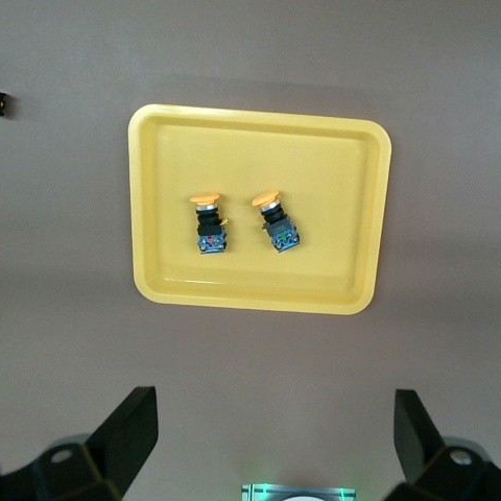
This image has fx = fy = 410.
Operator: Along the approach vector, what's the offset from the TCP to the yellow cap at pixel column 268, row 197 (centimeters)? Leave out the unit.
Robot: 38.3
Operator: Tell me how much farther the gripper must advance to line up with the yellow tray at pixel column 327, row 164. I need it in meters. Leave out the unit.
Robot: 0.402
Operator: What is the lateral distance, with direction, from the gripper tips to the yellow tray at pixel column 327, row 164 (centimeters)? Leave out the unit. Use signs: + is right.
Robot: +4.1
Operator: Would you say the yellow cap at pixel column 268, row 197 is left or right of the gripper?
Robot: left
